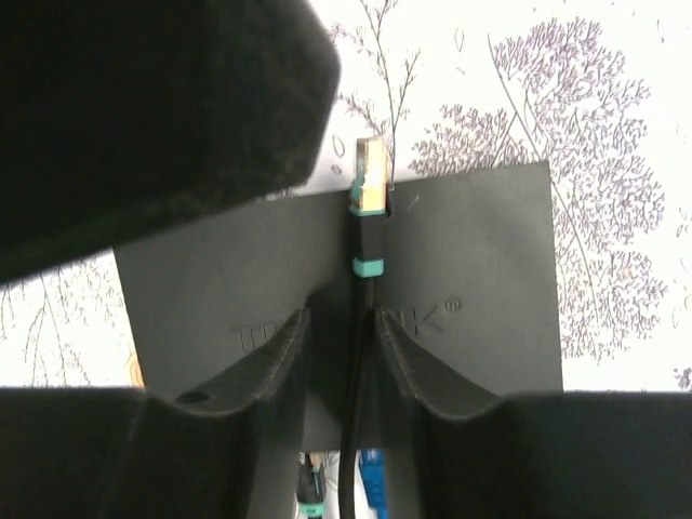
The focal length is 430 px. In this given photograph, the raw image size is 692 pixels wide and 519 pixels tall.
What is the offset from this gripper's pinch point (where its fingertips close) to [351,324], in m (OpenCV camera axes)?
(0.003, 0.003, 0.005)

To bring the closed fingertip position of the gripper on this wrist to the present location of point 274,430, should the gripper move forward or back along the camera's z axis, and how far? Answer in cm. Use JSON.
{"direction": "back", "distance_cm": 9.1}

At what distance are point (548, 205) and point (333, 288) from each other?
0.254 ft

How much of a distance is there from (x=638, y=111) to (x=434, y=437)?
0.531ft

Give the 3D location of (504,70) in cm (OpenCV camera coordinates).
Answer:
(5.9, -7.2, 15.6)

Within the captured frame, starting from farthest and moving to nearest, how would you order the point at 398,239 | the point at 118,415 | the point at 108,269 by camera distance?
the point at 108,269, the point at 398,239, the point at 118,415

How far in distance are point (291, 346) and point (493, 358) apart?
8.0 cm

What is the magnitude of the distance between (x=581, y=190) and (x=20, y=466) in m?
0.177

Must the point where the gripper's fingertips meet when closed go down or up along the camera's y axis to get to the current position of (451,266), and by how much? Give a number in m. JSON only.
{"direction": "up", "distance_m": 0.018}

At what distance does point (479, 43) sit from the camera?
0.156 m

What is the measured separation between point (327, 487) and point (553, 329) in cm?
12.4

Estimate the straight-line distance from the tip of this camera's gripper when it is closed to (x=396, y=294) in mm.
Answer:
21

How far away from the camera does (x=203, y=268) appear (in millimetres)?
157

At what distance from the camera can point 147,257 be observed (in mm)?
159

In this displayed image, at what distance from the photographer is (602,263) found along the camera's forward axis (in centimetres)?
16.4

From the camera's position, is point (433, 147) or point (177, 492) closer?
point (177, 492)

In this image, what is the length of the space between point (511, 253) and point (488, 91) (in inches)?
2.49

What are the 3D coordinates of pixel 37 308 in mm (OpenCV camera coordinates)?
(-145, 21, 197)

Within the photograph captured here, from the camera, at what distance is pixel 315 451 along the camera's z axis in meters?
0.165

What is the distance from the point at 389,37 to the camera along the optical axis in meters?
0.159

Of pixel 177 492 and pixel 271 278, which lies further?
pixel 271 278

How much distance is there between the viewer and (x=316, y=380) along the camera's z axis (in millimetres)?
159

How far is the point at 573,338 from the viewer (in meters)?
0.170

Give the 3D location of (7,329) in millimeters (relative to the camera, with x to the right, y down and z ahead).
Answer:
(-162, 31, 201)

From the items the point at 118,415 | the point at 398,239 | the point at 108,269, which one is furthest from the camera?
the point at 108,269

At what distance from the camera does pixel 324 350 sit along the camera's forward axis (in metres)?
0.157

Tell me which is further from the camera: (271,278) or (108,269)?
(108,269)
